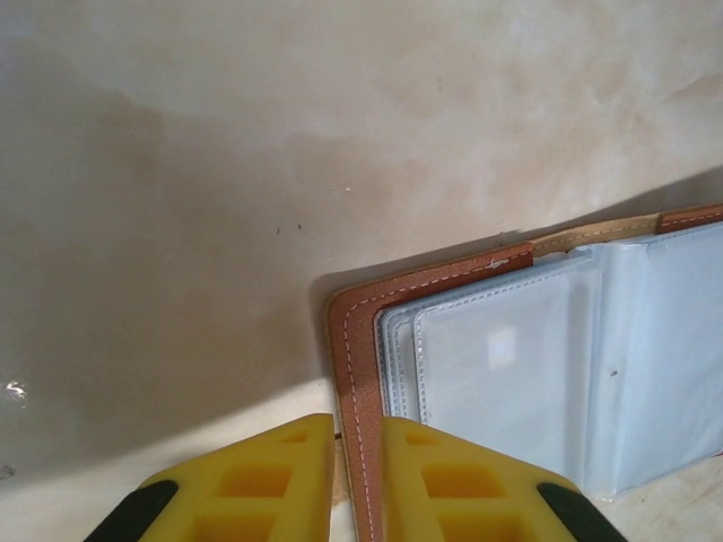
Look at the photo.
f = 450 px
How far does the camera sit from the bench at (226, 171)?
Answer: about 8.5 cm
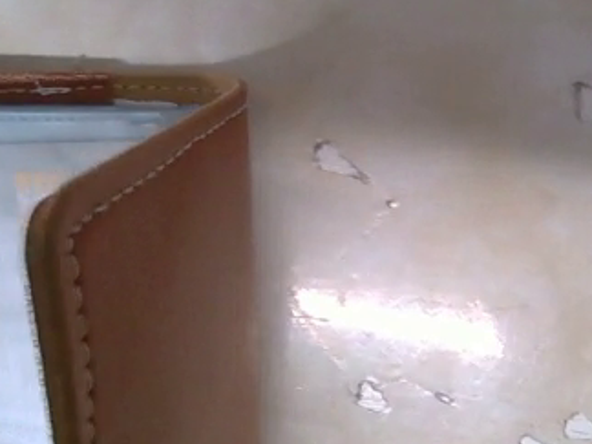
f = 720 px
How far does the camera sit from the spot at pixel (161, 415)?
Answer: about 8.8 cm
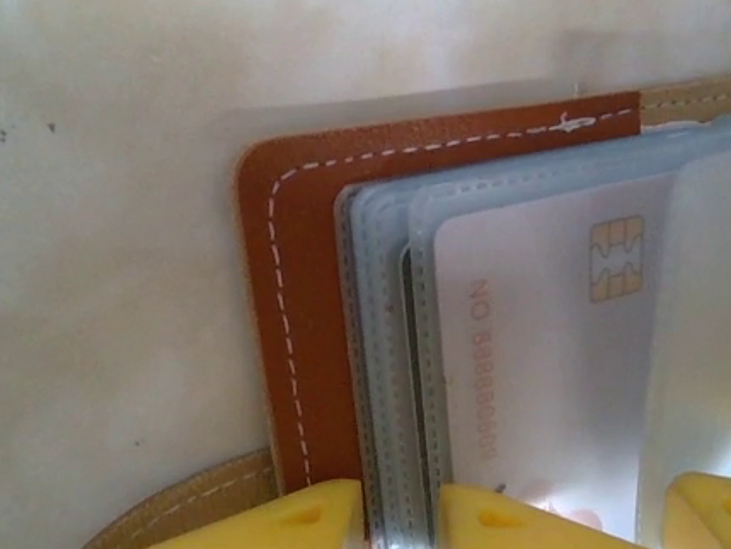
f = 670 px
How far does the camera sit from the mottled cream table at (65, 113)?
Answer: about 7.1 cm
